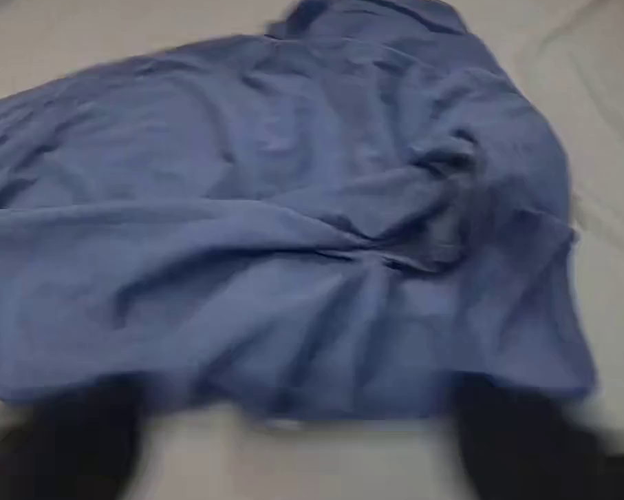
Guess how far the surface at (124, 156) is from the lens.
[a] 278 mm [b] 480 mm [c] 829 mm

a

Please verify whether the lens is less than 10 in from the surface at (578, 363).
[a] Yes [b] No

a

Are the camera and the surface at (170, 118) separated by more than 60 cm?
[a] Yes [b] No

b

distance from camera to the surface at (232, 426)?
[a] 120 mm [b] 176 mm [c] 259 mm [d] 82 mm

b

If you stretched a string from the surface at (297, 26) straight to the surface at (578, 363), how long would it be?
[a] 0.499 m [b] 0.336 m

b

